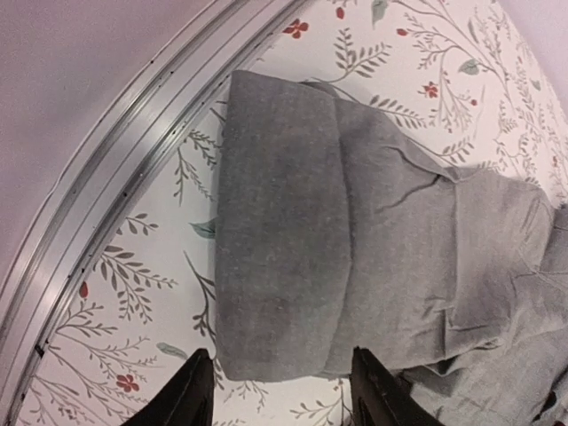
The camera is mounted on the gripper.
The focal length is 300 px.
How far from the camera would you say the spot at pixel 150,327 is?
I'd say 14.7 centimeters.
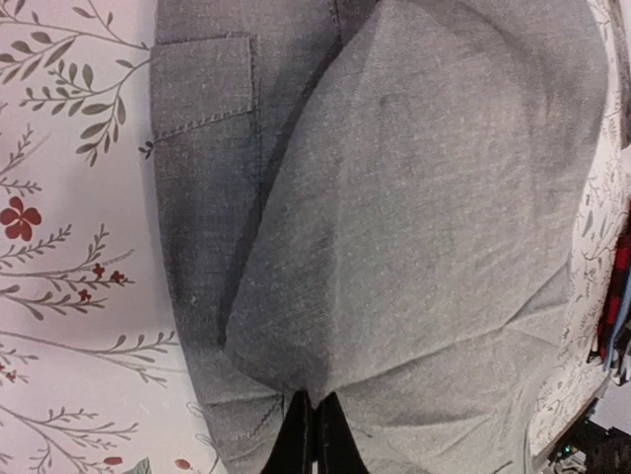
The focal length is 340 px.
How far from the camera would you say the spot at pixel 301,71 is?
I'd say 10.7 centimeters.
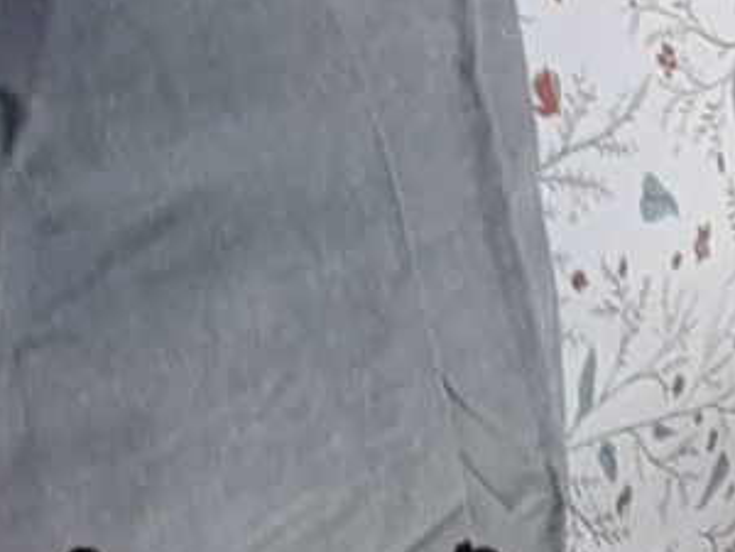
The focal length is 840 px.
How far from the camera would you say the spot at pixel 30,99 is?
I'd say 15.4 centimeters.
